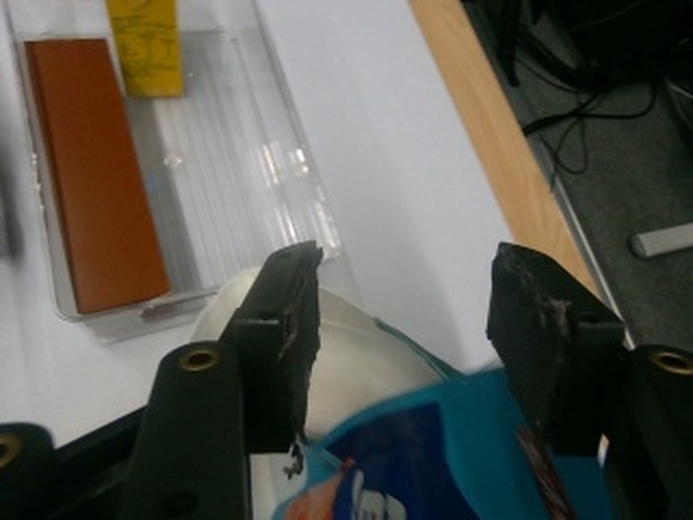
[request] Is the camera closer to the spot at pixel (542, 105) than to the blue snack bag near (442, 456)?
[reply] Nope
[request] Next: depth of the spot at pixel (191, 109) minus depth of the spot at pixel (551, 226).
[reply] -0.090m
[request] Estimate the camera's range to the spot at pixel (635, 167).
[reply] 1.454m
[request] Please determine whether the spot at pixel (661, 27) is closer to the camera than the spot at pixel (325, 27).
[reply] Nope
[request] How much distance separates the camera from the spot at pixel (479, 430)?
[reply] 0.127m
